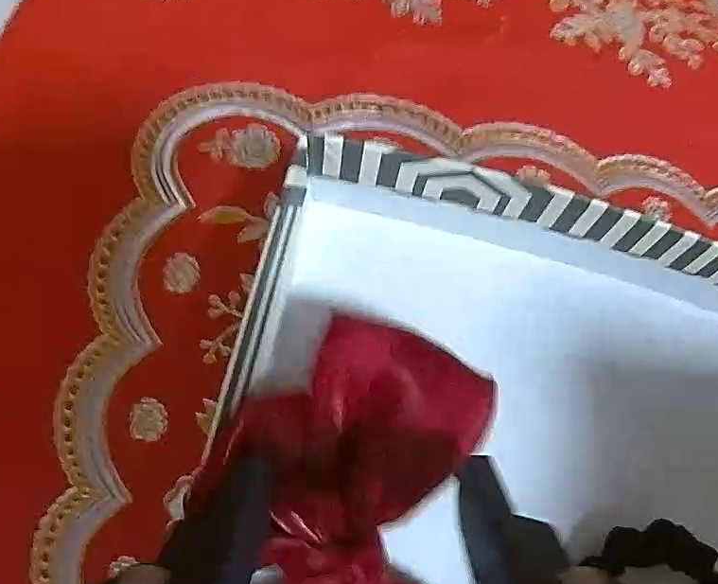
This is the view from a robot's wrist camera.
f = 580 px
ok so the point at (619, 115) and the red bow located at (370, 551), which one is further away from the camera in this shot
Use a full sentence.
From the camera's viewpoint, the farther of the point at (619, 115) and the red bow located at (370, 551) is the point at (619, 115).
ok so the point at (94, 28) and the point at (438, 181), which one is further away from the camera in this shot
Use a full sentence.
From the camera's viewpoint, the farther of the point at (94, 28) and the point at (438, 181) is the point at (94, 28).
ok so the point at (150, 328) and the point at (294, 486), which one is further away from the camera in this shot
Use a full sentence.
From the camera's viewpoint, the farther of the point at (150, 328) and the point at (294, 486) is the point at (150, 328).
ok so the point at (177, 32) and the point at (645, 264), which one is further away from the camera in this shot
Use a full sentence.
From the camera's viewpoint, the farther of the point at (177, 32) and the point at (645, 264) is the point at (177, 32).
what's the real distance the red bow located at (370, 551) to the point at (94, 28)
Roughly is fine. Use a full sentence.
The distance of the red bow located at (370, 551) from the point at (94, 28) is about 212 millimeters.
